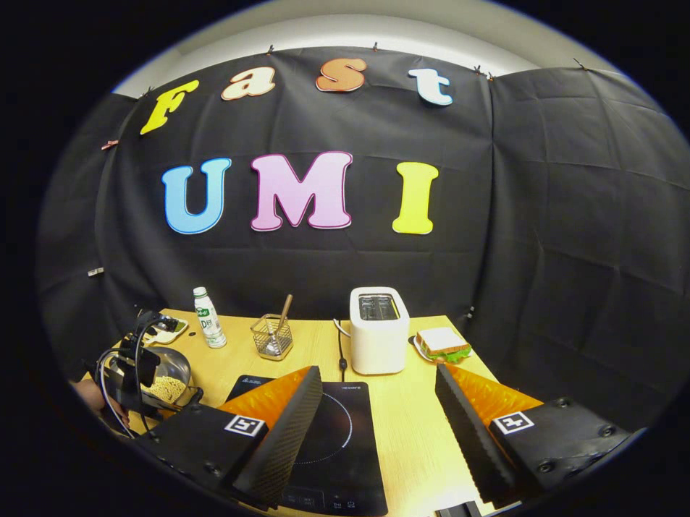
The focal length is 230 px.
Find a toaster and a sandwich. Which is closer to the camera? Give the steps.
Toaster: pixel (379, 329), depth: about 45.0 cm
Sandwich: pixel (444, 343), depth: about 53.4 cm
Comparison: 45.0 < 53.4
Closer to the camera: toaster
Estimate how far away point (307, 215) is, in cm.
80.0
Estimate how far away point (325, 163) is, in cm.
76.2
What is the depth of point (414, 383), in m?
0.456
